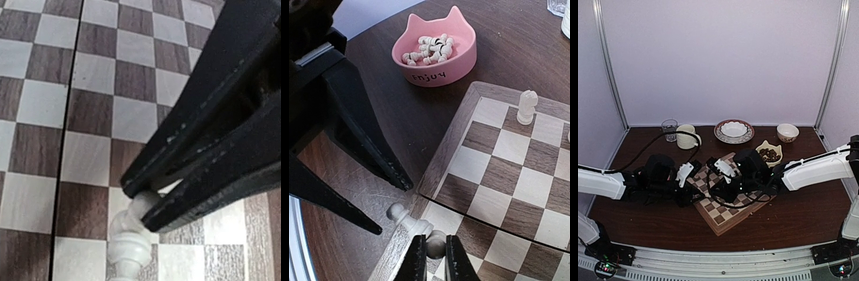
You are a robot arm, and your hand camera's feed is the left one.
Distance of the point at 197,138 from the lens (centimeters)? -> 9.9 centimeters
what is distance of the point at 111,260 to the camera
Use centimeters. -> 10.5 centimeters
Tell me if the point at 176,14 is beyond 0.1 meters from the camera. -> yes
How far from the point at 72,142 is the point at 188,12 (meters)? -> 0.167 meters
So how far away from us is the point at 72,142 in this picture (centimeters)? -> 17.9 centimeters
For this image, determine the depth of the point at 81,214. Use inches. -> 6.5 inches
